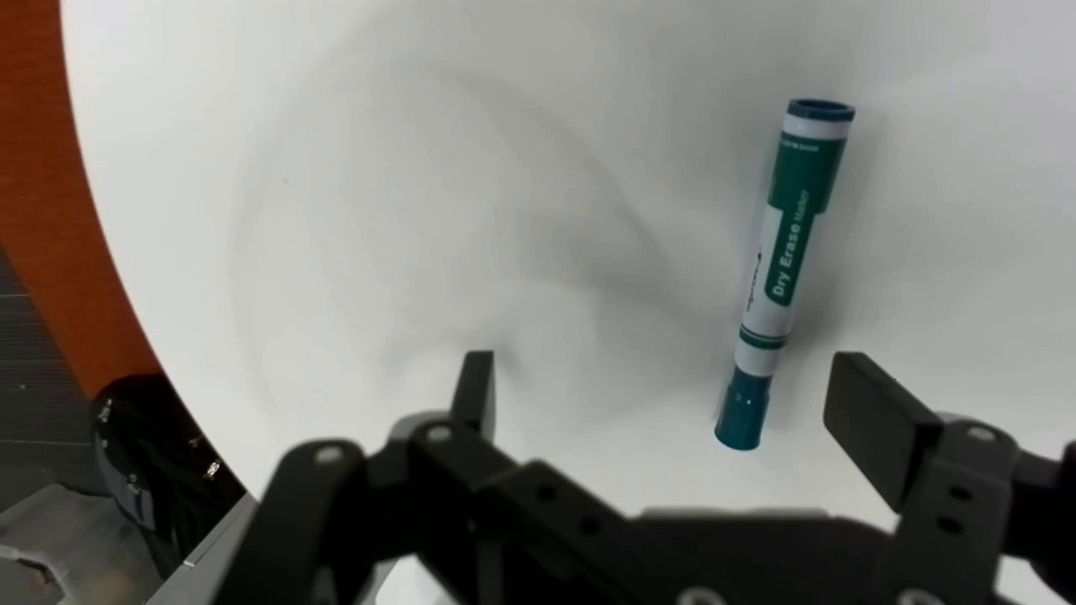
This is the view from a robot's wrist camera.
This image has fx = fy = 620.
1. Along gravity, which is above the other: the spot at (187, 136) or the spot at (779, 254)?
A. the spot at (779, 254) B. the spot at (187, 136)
A
